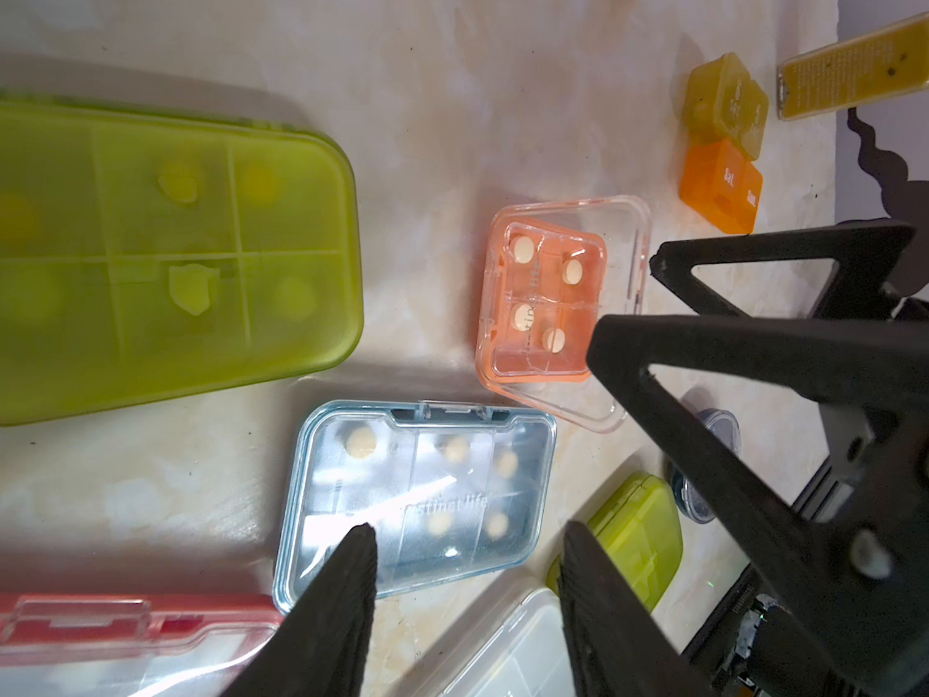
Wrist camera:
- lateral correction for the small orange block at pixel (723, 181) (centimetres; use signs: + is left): -16.3
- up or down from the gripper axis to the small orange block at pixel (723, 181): up
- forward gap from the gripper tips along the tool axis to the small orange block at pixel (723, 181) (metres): 0.202
